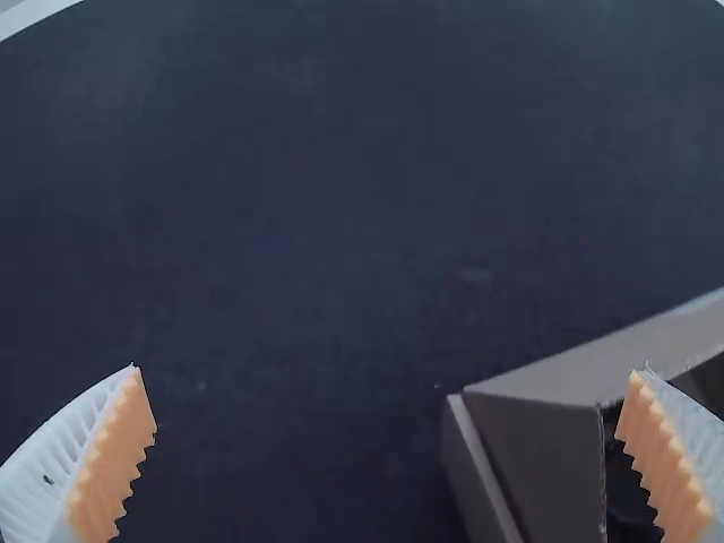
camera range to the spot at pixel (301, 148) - 18.2 inches
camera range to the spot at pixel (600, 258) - 15.7 inches
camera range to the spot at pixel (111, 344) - 14.6 inches
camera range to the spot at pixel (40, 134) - 19.6 inches
